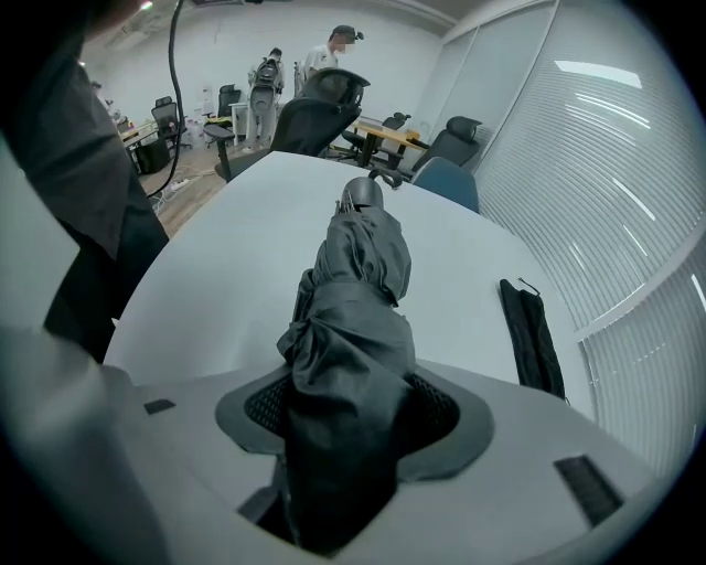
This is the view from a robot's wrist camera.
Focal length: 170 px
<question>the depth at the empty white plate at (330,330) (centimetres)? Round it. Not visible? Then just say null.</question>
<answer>null</answer>
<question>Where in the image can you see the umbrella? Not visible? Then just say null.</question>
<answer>(355,294)</answer>
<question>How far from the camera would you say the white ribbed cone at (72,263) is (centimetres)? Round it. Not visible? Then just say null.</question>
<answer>null</answer>
